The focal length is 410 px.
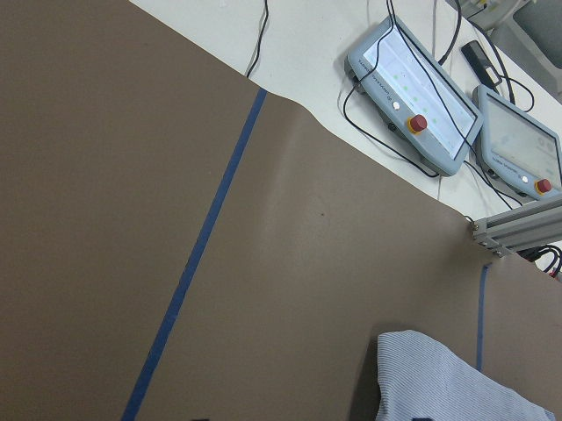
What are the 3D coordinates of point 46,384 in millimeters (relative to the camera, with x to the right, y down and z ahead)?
(-172, 126, 299)

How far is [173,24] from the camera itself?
587 millimetres

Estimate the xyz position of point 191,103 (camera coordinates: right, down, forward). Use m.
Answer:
(-0.095, -0.116, 0.435)

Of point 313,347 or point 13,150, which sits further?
point 313,347

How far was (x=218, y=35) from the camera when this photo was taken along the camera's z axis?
624 millimetres

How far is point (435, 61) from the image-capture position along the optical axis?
0.848 meters

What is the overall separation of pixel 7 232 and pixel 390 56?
69.6 cm

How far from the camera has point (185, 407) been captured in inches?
13.39

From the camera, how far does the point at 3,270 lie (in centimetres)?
30.7

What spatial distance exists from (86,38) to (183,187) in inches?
6.87

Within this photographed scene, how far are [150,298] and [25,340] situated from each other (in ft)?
0.310

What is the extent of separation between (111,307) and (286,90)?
45.0 cm

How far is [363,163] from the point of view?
537 mm

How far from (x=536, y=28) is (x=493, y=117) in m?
1.514

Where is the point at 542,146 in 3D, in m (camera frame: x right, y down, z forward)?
(0.622, -0.158, 0.971)

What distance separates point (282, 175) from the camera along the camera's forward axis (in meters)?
0.464

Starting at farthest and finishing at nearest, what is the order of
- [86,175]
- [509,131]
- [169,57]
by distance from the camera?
[509,131] → [169,57] → [86,175]

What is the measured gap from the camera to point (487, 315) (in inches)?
22.35

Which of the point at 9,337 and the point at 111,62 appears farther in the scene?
the point at 111,62

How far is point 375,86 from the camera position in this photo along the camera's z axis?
2.374ft

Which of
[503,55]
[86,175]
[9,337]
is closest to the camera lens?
[9,337]

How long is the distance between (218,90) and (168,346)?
0.275m

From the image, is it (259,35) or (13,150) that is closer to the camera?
(13,150)
